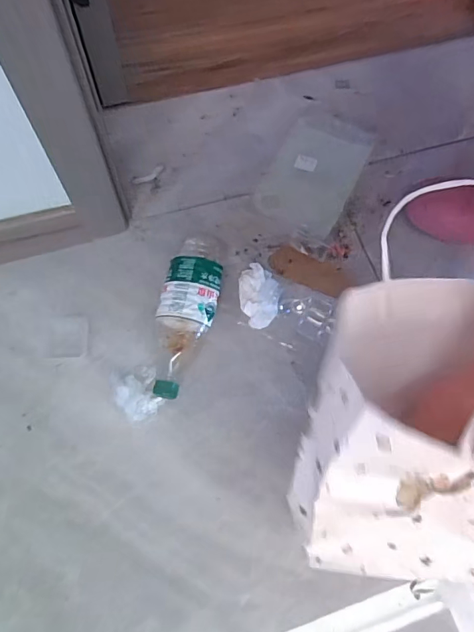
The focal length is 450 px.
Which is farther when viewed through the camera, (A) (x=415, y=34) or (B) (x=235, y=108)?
(A) (x=415, y=34)

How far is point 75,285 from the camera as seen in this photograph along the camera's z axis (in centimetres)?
65.2

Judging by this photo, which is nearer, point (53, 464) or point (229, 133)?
point (53, 464)

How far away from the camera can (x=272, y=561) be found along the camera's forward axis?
0.532m

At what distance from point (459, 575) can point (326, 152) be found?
59.9 cm

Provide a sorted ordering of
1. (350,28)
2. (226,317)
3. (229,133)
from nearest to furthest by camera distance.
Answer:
(226,317), (229,133), (350,28)

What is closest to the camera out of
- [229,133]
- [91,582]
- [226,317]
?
[91,582]

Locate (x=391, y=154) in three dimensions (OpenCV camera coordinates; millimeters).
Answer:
(257, -269, 750)

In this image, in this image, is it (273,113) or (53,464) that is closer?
(53,464)

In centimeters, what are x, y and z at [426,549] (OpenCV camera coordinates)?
(18.1, 22.3, 43.0)

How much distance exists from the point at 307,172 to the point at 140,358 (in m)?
0.384

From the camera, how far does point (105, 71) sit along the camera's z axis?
30.48 inches

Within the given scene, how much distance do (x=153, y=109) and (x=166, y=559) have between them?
2.263ft

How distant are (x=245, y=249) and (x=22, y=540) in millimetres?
479

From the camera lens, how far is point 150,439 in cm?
57.6

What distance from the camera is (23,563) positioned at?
524 millimetres

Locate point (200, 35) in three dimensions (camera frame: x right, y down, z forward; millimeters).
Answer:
(-68, -526, 845)

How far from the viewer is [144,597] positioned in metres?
0.515

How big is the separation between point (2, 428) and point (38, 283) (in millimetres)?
206

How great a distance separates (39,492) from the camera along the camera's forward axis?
1.812 ft

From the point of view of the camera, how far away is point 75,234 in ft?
2.176

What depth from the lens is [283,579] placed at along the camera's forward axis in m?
0.523

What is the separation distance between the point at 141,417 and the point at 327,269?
0.334 meters
